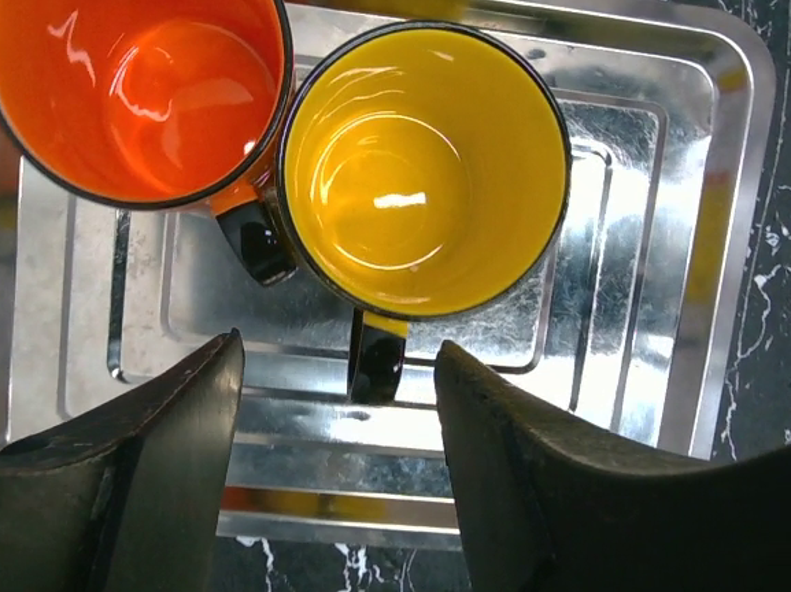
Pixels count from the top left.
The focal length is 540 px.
**Would a right-to-left scan of this photo reach the orange mug near 140,66 before the yellow mug near 424,173? Answer in JSON.**
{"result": "no"}

**Poking the orange mug near 140,66 so it drifts toward the yellow mug near 424,173: right or left side, as the camera sees it? Answer in JSON.**
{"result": "left"}

**If an object sitting exactly at the photo's centre swapped places with the metal tray near 82,296, which way would the metal tray near 82,296 move, left or right? Answer in JSON.**
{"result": "right"}

